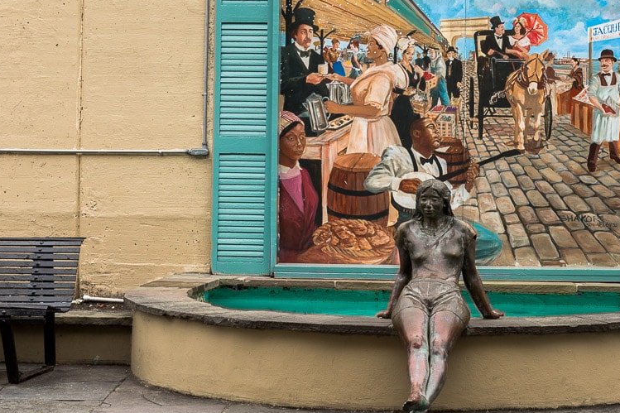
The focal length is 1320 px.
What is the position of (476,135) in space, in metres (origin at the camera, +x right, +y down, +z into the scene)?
(1.39, -0.59, 10.98)

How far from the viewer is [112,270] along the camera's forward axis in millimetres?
11461

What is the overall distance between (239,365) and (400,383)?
3.43 ft

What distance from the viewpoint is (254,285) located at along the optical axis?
420 inches

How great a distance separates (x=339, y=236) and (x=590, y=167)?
7.18ft

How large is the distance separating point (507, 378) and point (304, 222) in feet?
11.4

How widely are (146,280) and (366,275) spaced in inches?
74.1

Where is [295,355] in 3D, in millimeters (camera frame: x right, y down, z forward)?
(-89, 924, 8307)

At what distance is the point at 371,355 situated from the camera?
8.18 metres

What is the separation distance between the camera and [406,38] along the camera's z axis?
11.0 metres

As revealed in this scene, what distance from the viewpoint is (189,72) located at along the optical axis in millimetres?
11270

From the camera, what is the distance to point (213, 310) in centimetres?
859

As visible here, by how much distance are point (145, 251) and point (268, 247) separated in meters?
1.07

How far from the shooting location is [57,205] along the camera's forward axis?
11.5m

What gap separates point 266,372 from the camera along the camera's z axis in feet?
27.6

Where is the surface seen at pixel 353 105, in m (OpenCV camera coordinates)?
(0.37, -0.85, 11.10)

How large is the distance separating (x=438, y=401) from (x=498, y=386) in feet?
1.26

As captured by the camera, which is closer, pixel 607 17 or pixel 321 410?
pixel 321 410

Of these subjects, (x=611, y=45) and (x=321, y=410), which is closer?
(x=321, y=410)

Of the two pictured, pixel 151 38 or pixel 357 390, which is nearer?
pixel 357 390

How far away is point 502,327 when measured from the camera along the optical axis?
26.3ft
